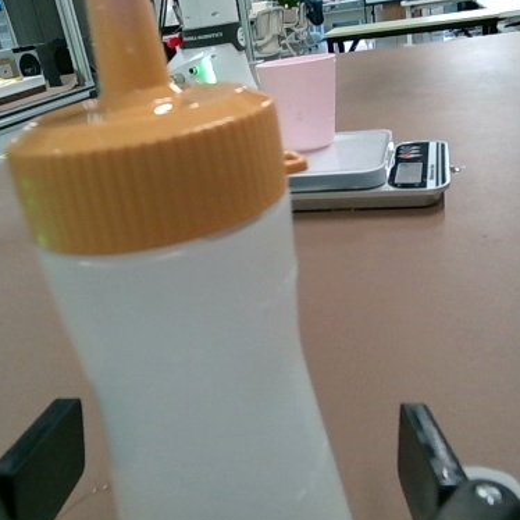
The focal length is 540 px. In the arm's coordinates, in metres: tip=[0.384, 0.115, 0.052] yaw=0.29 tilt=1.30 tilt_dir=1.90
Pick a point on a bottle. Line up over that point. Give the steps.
Bottle: at (182, 342)
Spot straight below the gripper: below the picture
Offset right in the picture: about 0.002 m
Offset up in the picture: about -0.047 m, after correcting for the viewing angle (in raw pixels, the point is above the landing spot)
Picture right, in the arm's axes = (cos(yaw), sin(yaw)) = (cos(0.29), sin(0.29)) = (0.958, 0.286)
Picture up, in the arm's axes = (-sin(yaw), cos(yaw)) = (-0.286, 0.958)
Move = offset right * picture right + offset up * picture up = 0.002 * (0.958, 0.286) + (-0.047) * (-0.286, 0.958) = (0.015, -0.044) m
Goal = tip + move = (0.384, 0.115) + (0.015, -0.044) = (0.399, 0.071) m
Distance to move = sqrt(0.015^2 + (-0.044)^2) = 0.046 m
Already lined up (within 0.02 m)? 0.046 >= 0.02, so no
